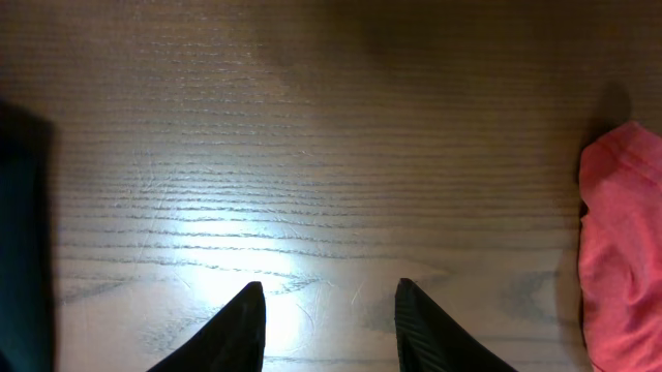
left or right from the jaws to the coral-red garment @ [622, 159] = right
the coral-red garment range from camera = 176 millimeters
